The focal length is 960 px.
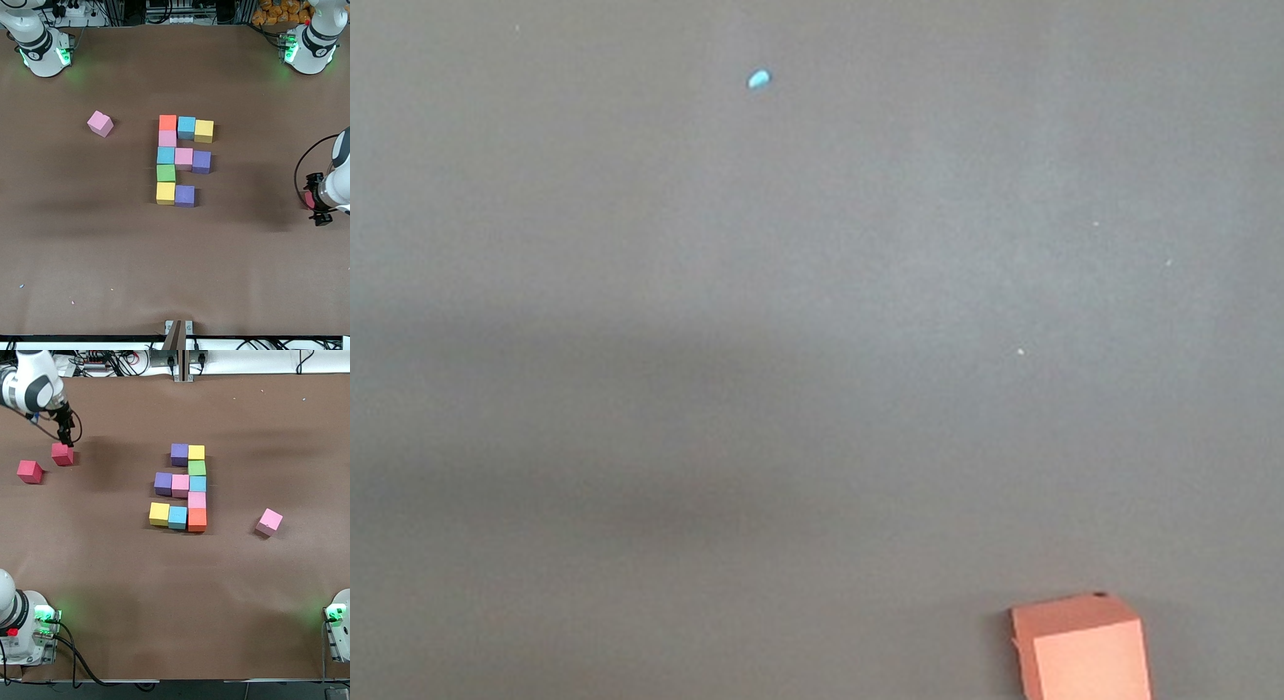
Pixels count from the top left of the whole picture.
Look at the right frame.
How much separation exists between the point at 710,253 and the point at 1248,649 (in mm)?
414

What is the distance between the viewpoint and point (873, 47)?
566mm

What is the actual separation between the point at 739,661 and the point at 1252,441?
344 millimetres

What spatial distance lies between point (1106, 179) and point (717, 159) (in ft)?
0.750

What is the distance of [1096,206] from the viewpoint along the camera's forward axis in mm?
571

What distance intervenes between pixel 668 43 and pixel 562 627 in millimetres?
357

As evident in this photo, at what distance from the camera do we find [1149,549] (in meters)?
0.582

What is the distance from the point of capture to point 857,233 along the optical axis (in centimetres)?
57.2

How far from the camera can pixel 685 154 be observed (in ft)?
1.871

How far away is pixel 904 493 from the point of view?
58.1 cm

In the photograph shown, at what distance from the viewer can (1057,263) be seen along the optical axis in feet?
1.879

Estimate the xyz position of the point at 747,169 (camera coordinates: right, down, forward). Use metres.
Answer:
(-0.040, -0.105, 0.571)

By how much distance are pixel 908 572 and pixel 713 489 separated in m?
0.131

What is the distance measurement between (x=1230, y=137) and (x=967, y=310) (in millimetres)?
184

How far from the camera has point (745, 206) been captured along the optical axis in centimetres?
57.2

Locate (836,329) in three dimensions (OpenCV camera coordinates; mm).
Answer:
(12, -11, 576)

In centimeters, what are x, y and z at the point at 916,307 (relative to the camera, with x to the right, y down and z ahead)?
(5.9, -2.4, 57.5)

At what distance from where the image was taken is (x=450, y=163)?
22.49 inches
